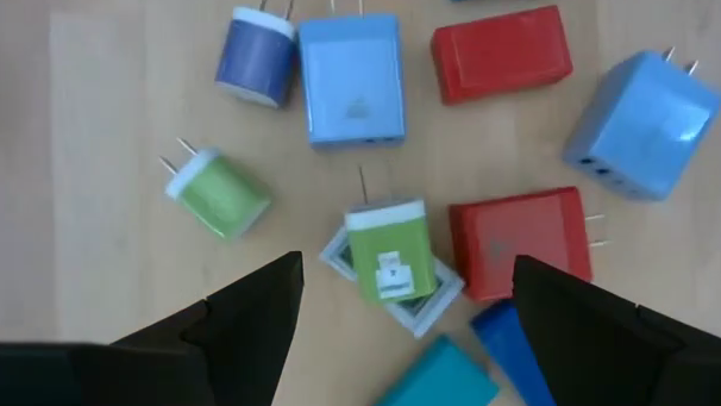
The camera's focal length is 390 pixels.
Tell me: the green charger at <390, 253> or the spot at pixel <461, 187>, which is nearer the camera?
The green charger at <390, 253>
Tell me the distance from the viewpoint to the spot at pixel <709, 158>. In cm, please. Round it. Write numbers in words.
Twenty centimetres
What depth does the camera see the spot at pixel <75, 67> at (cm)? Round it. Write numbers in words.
Twenty centimetres
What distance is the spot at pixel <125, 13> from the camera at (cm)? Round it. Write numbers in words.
Twenty centimetres
